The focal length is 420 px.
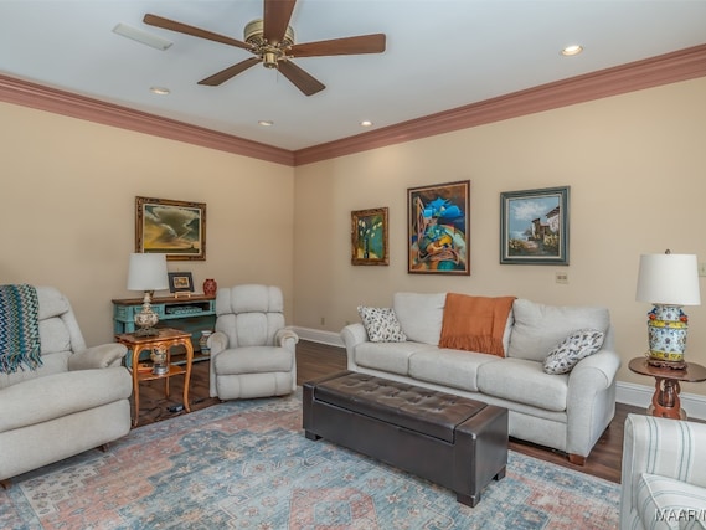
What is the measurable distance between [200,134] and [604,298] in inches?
199

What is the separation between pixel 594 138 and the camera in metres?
3.98

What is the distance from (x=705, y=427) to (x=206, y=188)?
5.44 meters

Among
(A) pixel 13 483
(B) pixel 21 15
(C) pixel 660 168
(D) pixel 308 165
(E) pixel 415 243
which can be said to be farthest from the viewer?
(D) pixel 308 165

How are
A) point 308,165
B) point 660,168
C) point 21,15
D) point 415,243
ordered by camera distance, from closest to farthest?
point 21,15 → point 660,168 → point 415,243 → point 308,165

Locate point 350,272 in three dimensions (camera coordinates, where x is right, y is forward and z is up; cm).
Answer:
(-4, 603, -11)

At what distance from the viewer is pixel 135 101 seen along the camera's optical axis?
4478 millimetres

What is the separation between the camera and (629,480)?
5.30 feet

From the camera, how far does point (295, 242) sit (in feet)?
22.2

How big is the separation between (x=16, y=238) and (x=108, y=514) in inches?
128

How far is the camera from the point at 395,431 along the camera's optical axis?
8.16ft

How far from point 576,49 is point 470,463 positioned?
3.25 m

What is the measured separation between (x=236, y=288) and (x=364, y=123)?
8.72ft

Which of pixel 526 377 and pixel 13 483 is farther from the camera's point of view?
pixel 526 377

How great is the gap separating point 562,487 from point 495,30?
309cm

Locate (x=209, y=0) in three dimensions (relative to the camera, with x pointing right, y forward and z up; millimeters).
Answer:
(-956, 2721, 1752)

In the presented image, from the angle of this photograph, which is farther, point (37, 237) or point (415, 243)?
point (415, 243)

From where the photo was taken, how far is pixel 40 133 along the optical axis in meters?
4.15

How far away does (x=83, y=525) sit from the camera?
198 cm

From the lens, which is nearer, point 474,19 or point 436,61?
point 474,19

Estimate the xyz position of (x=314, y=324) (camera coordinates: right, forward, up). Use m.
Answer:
(-0.61, 6.51, -0.93)

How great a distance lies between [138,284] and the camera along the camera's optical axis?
3.46 m

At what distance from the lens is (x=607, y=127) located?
3.91 meters
